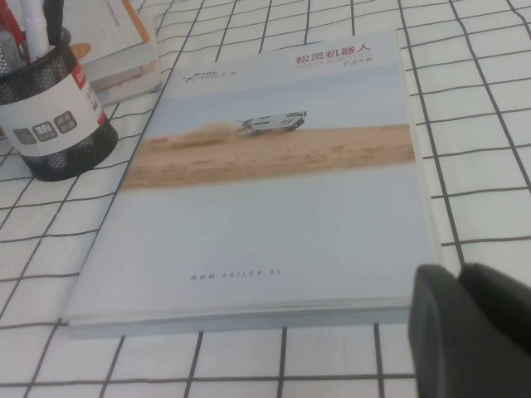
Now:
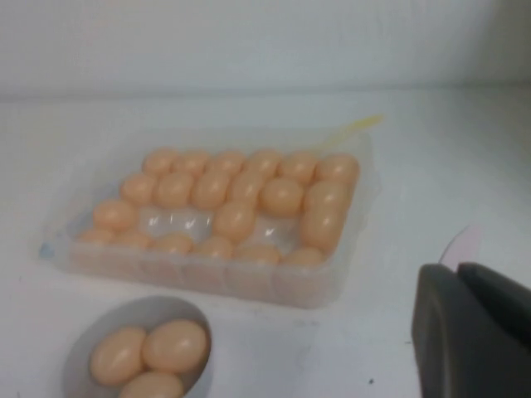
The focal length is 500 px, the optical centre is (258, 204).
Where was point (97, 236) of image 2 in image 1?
out of view
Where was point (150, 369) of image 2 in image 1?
out of view
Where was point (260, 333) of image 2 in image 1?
[108, 191]
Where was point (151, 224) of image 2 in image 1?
out of view
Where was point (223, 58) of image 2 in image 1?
out of view
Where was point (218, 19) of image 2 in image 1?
out of view
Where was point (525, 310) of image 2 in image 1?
on the gripper
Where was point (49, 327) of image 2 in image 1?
out of view
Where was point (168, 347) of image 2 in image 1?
out of view
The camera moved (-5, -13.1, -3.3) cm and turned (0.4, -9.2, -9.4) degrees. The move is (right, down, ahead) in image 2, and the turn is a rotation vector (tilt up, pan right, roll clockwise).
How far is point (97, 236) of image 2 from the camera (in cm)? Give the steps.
Same point in image 1: out of view, so can't triangulate
Depth ≈ 52.9 cm
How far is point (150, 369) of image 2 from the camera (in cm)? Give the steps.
Same point in image 1: out of view, so can't triangulate
Depth ≈ 38.9 cm
